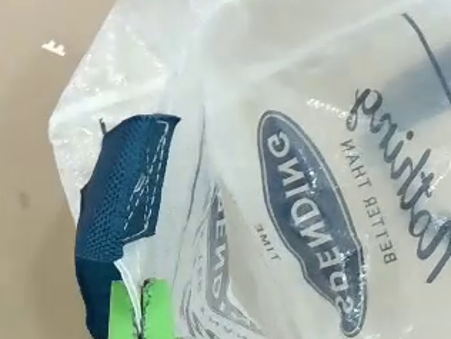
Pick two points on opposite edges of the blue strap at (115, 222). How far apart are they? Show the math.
Physical span ≈ 2.1 cm
Endpoints: (79, 215), (153, 231)
Apparent span = √((153 - 79)² + (231 - 215)²) = 76 px
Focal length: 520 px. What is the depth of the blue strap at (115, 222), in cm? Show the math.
Distance = focal length × physical span / apparent span = 520 × 2.1 / 76 = 14.4 cm
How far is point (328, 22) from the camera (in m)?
0.264
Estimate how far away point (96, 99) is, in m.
0.158
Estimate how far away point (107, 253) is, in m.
0.138
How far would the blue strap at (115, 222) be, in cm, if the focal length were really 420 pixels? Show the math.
Distance = focal length × physical span / apparent span = 420 × 2.1 / 76 = 11.6 cm
